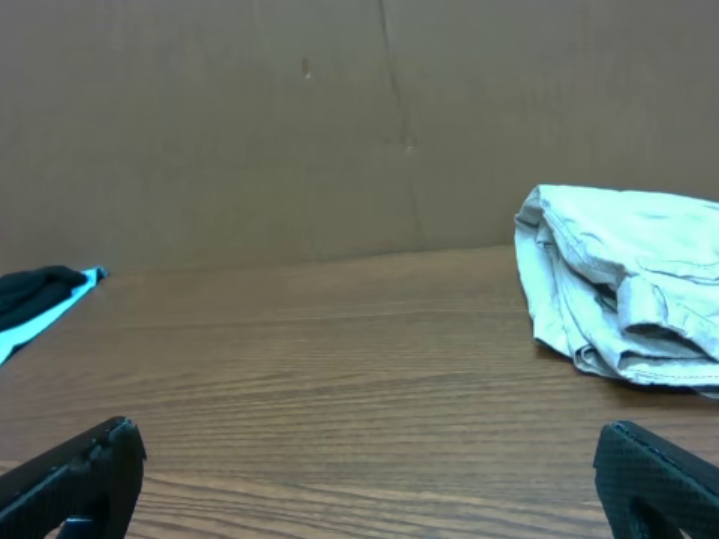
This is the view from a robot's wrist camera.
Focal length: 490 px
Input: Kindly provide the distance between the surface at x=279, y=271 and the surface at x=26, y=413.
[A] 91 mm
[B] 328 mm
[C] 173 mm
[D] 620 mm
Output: B
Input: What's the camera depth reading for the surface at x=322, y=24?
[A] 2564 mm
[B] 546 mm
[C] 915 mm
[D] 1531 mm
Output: B
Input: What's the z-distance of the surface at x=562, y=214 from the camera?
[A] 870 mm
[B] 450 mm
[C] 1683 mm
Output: B
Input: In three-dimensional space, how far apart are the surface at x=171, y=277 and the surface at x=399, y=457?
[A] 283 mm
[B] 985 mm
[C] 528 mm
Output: C
